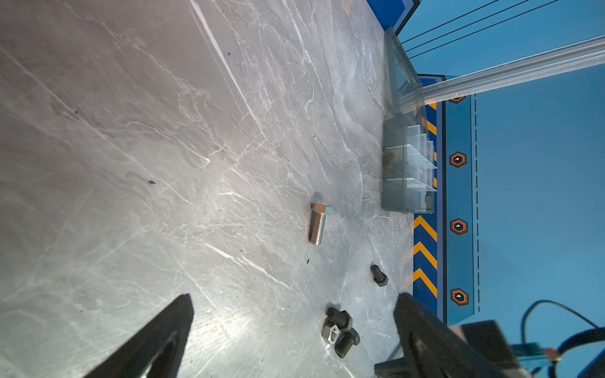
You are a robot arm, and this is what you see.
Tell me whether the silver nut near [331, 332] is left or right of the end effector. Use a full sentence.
Horizontally, the silver nut near [331, 332] is offset from the gripper to the right.
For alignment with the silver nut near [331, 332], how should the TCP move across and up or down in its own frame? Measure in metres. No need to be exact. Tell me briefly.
It's 0.05 m right and 0.22 m down.
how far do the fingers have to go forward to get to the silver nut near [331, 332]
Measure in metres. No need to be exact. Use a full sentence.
The along-axis distance from the fingertips to the silver nut near [331, 332] works out to 0.12 m.
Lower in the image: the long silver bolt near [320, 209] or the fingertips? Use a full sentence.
In the image, the fingertips appear lower than the long silver bolt near [320, 209].
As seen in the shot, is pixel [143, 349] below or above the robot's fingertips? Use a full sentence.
In the shot, pixel [143, 349] is below the robot's fingertips.
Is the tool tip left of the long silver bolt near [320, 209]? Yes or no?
Yes.
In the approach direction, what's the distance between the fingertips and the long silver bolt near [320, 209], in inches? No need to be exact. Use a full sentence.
The gripper's remaining advance to be level with the long silver bolt near [320, 209] is 7 in.
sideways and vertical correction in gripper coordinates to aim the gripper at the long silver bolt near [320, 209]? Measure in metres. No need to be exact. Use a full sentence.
It's 0.04 m right and 0.06 m down in the gripper's frame.
